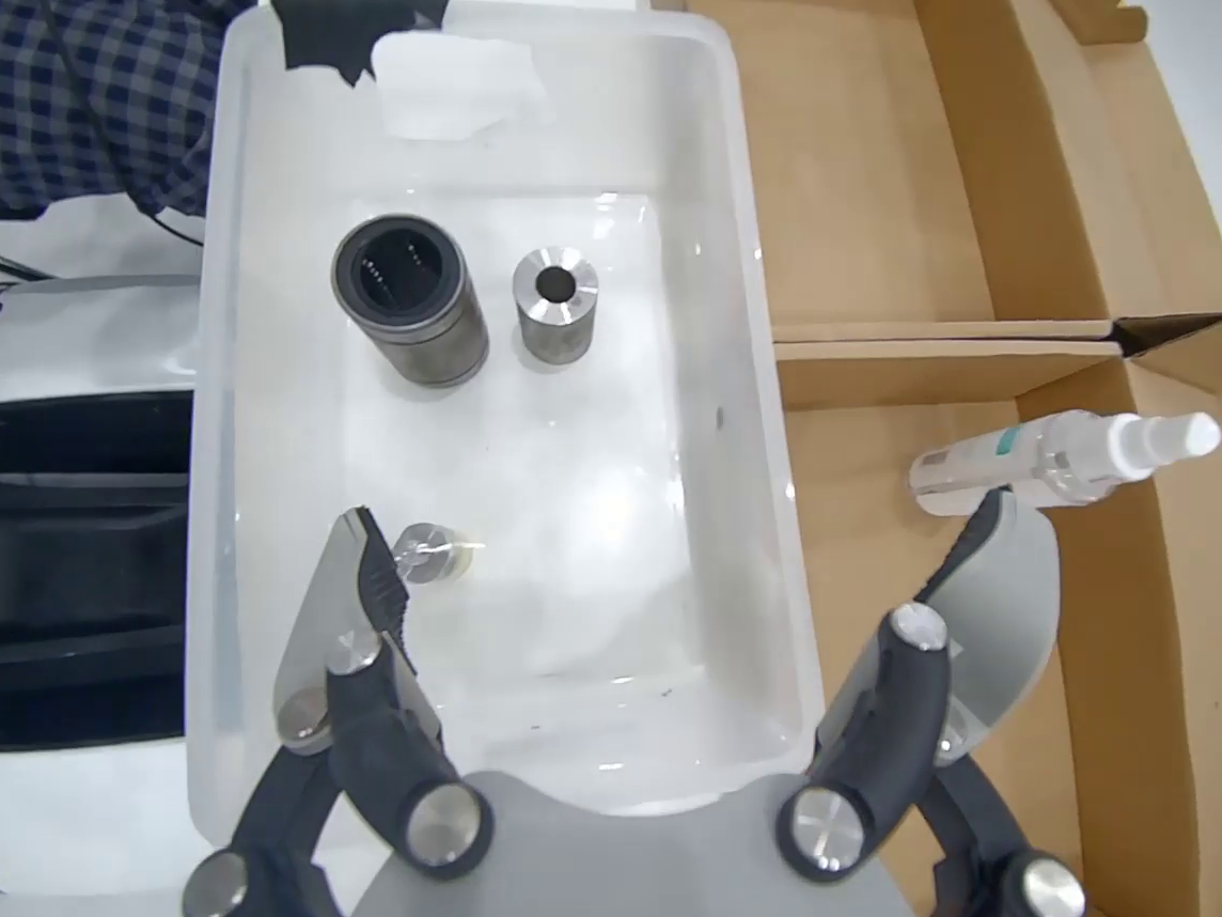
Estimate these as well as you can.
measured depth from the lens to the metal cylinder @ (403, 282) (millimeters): 230
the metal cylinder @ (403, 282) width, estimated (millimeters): 48
